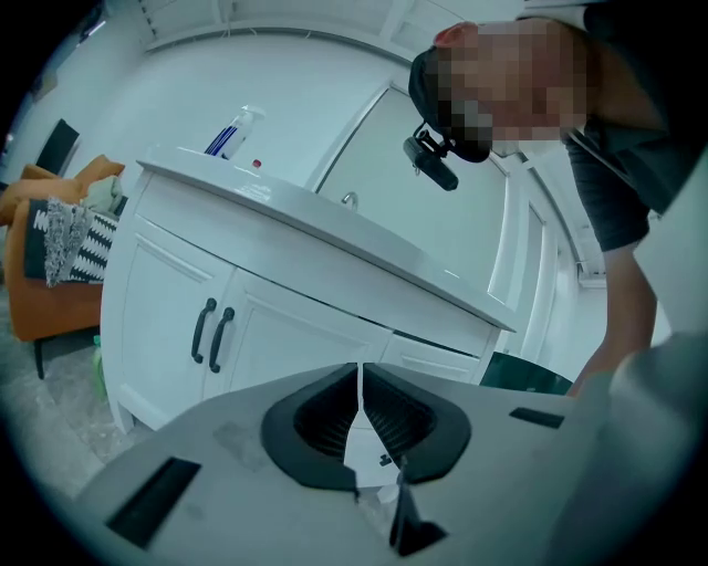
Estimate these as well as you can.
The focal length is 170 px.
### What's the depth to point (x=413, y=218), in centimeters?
Close to 104.8cm.

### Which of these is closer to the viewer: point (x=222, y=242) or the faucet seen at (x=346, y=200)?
The closer one is point (x=222, y=242).

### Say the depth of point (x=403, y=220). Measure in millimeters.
Approximately 1033mm.

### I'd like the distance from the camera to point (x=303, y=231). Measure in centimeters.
25.9cm or so.

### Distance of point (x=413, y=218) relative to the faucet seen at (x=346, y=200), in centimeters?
Around 66.5cm, point to point.

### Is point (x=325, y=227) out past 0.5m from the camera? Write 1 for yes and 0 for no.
0

